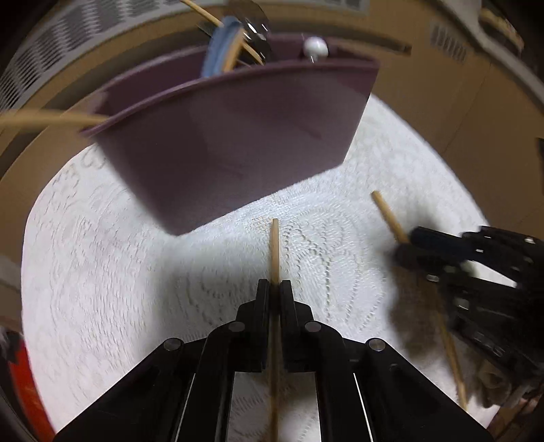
Could you check if pixel (197, 250) is closer to the camera than 32 centimetres?
Yes.
I'd like the distance from the camera to the thin wooden chopstick at pixel (274, 245). Round it. Don't use digits.
Fourteen centimetres.
camera to pixel (306, 70) distance pls
Round it. Don't use digits.
Eight centimetres.
Can you tell if pixel (197, 351) is closer to the camera than pixel (302, 381)?
Yes.
does pixel (332, 227) sit closer to the lens than pixel (324, 342) does
No.
